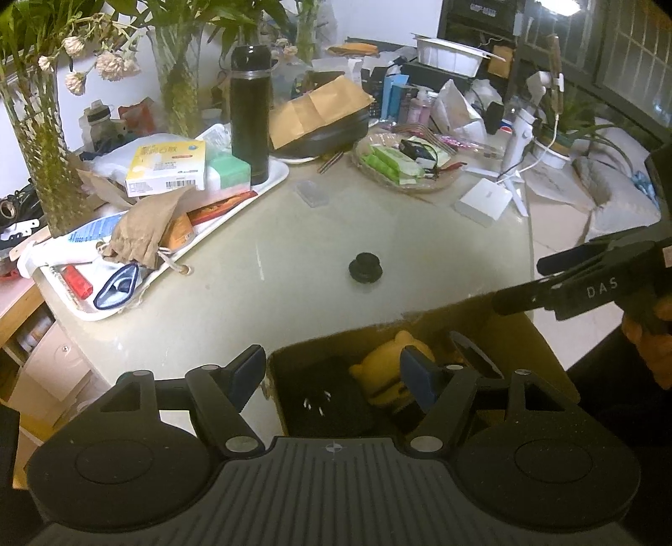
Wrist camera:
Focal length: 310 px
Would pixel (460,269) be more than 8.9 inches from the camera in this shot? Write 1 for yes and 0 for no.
1
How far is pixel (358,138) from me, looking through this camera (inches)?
about 24.3 inches
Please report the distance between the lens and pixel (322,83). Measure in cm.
about 66.9 centimetres
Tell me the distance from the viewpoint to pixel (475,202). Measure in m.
about 0.507 metres
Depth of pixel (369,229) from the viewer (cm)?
about 45.5 centimetres
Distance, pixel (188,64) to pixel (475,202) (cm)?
about 55.6 centimetres
